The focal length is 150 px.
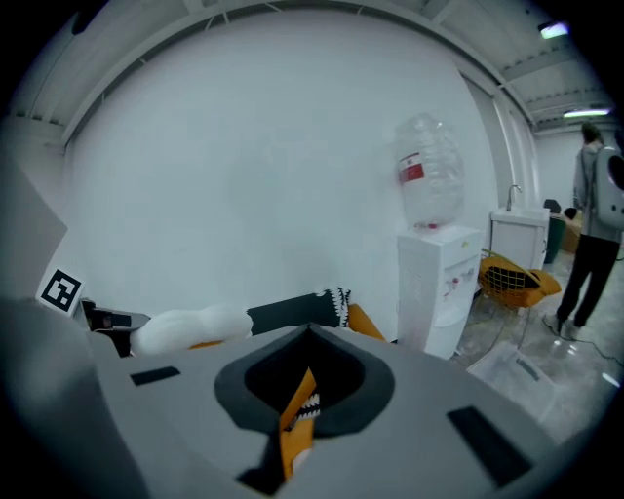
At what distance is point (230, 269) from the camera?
0.607 meters

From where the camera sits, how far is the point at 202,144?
0.466 m

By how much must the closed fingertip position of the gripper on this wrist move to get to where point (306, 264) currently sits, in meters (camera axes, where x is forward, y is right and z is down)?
(0.541, -0.023, -0.001)

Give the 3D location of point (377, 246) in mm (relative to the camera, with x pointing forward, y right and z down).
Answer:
(671, 308, -33)

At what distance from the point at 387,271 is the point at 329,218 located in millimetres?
409

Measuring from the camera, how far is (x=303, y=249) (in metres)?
0.630

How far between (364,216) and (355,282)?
12.37 inches

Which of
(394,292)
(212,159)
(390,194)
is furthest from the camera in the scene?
(394,292)

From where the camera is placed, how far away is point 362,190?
60.2 centimetres

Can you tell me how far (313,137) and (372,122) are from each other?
12.15 inches

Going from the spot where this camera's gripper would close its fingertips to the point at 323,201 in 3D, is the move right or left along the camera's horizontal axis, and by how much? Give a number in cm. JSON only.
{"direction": "right", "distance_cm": 4.8}

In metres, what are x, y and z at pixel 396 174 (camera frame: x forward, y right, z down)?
(0.601, 0.396, -0.373)

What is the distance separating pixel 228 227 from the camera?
568mm

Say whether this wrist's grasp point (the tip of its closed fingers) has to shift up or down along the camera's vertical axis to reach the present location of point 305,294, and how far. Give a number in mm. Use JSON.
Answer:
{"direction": "down", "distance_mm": 145}

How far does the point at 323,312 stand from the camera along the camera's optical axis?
62.3 cm

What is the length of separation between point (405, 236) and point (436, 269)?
0.209 meters

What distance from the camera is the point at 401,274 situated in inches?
27.62

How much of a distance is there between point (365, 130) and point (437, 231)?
0.542 m

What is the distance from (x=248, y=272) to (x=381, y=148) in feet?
2.747

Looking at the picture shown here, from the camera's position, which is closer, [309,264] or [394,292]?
[309,264]

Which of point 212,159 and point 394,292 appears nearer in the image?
point 212,159

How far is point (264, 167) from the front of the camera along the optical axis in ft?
1.746

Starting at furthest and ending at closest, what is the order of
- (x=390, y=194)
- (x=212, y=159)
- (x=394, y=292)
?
(x=394, y=292), (x=390, y=194), (x=212, y=159)

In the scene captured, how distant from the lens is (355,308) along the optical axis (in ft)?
2.209

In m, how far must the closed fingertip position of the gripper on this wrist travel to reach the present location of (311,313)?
0.557

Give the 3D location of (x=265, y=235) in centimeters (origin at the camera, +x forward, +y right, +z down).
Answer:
(59.7, -20.0, -7.3)
